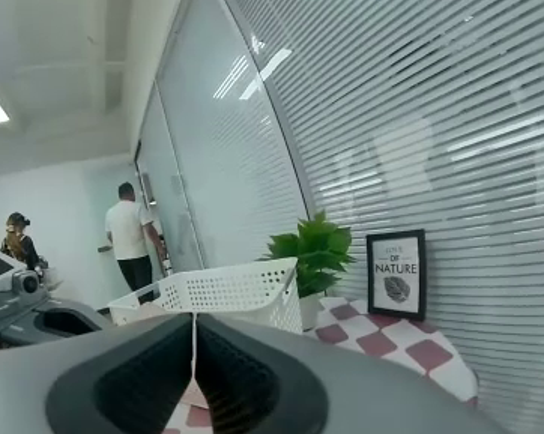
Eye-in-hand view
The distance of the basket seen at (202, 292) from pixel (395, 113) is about 67.5 centimeters.
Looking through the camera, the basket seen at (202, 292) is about 58.6 centimeters away.
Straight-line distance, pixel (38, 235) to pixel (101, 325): 365.7 centimeters.
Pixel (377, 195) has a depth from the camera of 62.9 centimeters.
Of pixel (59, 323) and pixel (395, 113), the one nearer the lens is pixel (59, 323).
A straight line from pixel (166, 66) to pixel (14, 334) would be 195.2 centimeters long.
